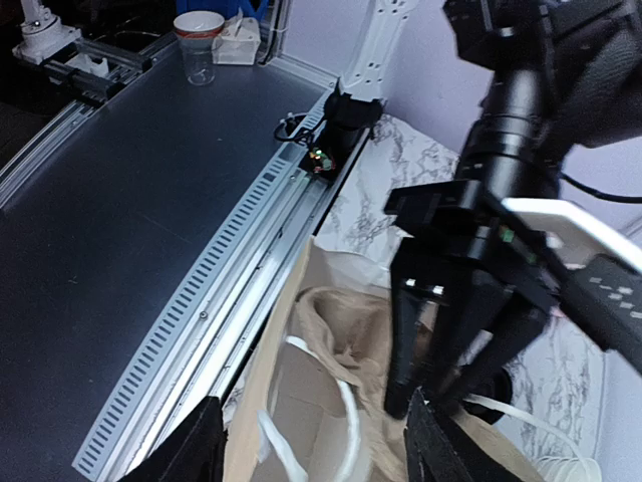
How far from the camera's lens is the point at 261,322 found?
0.46 metres

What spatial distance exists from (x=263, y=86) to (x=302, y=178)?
0.26 meters

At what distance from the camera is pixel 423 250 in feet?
0.52

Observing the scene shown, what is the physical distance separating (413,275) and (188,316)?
0.36m

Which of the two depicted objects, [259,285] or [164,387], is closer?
[164,387]

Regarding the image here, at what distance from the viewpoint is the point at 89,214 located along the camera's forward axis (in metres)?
0.47

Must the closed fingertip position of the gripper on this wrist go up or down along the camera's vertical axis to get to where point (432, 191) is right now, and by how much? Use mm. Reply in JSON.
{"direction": "up", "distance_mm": 72}

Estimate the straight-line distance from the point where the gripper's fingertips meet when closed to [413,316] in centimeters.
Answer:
8.4

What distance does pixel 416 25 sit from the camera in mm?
592

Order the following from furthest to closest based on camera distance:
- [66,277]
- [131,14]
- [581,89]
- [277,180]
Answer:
[131,14] → [277,180] → [66,277] → [581,89]

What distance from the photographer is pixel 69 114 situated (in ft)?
1.81

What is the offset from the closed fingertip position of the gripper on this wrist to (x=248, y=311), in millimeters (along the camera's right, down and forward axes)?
(-89, 48, 367)

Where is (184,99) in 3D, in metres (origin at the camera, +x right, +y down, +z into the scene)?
(-0.259, -0.279, 0.626)

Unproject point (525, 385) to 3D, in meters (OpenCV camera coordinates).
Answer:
(0.371, 0.255, 0.490)

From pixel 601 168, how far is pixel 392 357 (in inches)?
31.72

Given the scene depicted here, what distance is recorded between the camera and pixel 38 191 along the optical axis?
465 mm

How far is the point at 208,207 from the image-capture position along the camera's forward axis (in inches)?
20.60

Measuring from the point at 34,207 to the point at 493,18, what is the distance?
648mm

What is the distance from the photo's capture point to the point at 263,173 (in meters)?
0.58

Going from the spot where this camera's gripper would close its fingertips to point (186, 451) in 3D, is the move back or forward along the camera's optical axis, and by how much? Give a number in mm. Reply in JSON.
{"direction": "back", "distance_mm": 27}

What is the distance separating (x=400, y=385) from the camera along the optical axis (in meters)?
0.15

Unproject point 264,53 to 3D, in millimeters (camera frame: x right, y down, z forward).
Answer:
(-115, -438, 737)

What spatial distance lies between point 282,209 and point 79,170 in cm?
36.8

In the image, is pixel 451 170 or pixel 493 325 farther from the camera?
pixel 451 170

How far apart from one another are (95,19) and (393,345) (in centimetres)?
223.6

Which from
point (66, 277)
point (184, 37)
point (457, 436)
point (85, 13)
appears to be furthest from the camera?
point (85, 13)

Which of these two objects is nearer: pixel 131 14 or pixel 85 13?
pixel 85 13
